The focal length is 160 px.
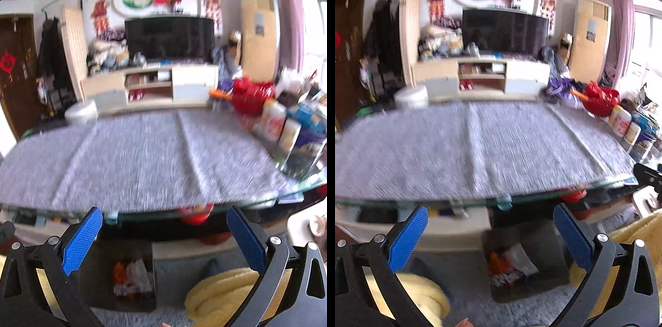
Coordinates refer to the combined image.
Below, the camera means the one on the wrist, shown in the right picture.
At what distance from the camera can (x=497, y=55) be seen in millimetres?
1502

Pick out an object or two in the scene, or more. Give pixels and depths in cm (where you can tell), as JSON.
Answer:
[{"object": "fluffy yellow sleeve", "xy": [642, 234]}, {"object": "dark grey open-topped bin", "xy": [516, 261], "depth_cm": 45.7}, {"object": "red plastic bag", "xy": [601, 99], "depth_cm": 53.0}, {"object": "grey woven cloth", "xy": [466, 146], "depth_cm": 35.0}, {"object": "glass-topped bench", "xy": [403, 200]}, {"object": "blue box", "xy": [645, 123]}]

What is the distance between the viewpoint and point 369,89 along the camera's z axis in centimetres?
137.5

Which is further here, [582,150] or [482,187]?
[582,150]

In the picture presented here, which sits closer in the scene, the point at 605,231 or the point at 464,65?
the point at 605,231

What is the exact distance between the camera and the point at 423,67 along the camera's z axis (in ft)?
4.048

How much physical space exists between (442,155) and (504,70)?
1499mm

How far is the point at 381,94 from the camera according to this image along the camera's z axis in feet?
5.052

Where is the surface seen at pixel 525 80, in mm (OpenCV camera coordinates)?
(305, -910, 1515)

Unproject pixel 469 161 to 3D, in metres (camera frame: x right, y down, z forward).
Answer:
(-0.059, -0.003, 0.313)

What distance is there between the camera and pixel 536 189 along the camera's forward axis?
0.274 metres

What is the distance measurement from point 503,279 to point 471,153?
0.425 m

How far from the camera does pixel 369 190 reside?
0.753ft

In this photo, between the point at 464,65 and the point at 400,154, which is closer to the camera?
the point at 400,154

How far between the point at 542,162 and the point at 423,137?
302 mm

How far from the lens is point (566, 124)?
0.479m

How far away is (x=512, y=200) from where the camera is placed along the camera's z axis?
0.264m

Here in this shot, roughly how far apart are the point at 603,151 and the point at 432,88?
1.636m
